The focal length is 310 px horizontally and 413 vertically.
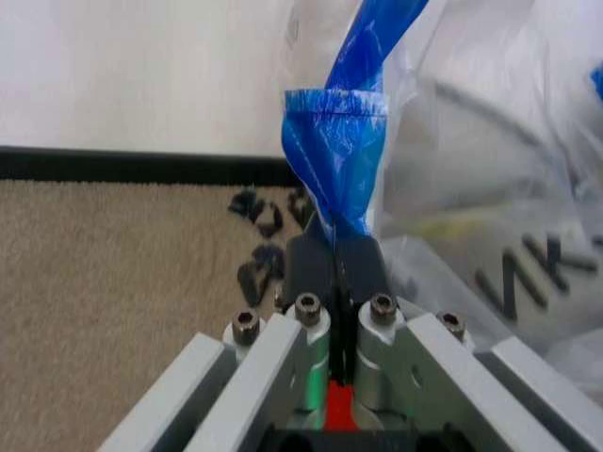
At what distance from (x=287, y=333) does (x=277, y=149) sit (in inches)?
19.18

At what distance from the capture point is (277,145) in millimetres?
541

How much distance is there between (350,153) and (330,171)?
0.033 ft

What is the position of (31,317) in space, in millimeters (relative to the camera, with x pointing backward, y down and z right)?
(-394, 87, -350)

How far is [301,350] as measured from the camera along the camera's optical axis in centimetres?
8.2

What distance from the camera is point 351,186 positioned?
0.413ft

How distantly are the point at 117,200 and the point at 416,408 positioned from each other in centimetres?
56.2

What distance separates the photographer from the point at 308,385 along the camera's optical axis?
0.295 feet

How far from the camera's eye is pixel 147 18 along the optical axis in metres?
0.411

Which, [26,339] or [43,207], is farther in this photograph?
[43,207]

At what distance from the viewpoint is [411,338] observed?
7.6cm

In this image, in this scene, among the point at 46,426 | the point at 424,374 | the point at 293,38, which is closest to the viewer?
the point at 424,374

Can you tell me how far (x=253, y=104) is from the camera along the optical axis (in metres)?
0.498

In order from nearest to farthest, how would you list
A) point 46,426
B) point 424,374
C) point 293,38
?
1. point 424,374
2. point 46,426
3. point 293,38

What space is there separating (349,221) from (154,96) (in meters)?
0.447

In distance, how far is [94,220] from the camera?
49.0cm

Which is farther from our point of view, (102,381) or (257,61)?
(257,61)

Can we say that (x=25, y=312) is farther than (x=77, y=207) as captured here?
No

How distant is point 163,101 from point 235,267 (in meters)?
0.226

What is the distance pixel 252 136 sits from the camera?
1.736 feet

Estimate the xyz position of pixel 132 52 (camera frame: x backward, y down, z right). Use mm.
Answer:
(-431, -189, -239)

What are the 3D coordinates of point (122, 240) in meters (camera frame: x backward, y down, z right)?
(-0.477, 0.014, -0.280)

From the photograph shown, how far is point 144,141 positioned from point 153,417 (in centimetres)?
52.1
